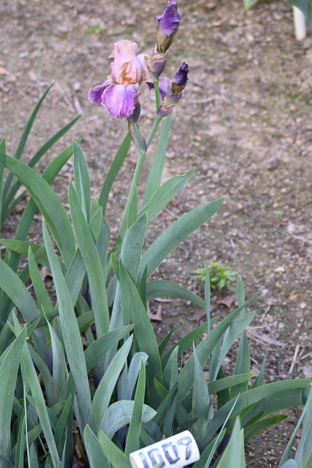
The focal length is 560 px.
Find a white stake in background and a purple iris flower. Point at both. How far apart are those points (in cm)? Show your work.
White stake in background: pixel (299, 24), depth ~ 173.0 cm
Purple iris flower: pixel (121, 81), depth ~ 91.3 cm
Difference in the image plane ~ 64.5 cm
Depth difference = 173.0 - 91.3 = 81.7 cm
Distance = sqrt(difference in the image plane**2 + depth difference**2) = sqrt(64.5**2 + 81.7**2) = 104.1 cm
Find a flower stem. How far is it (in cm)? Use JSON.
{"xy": [132, 186], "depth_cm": 93.9}
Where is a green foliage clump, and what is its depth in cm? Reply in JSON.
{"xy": [217, 275], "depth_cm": 123.7}
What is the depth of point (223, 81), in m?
1.73
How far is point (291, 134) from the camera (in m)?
1.57
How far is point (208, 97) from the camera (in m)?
1.68
